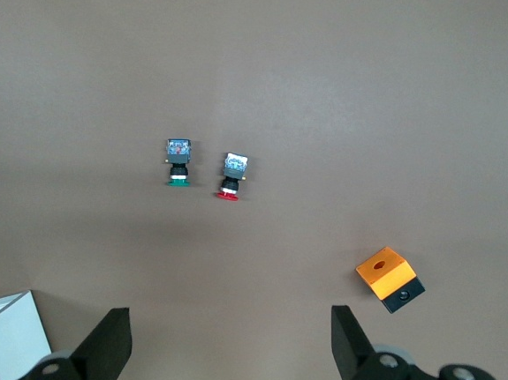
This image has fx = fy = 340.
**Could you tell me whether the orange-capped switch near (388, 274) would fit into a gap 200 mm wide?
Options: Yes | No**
Yes

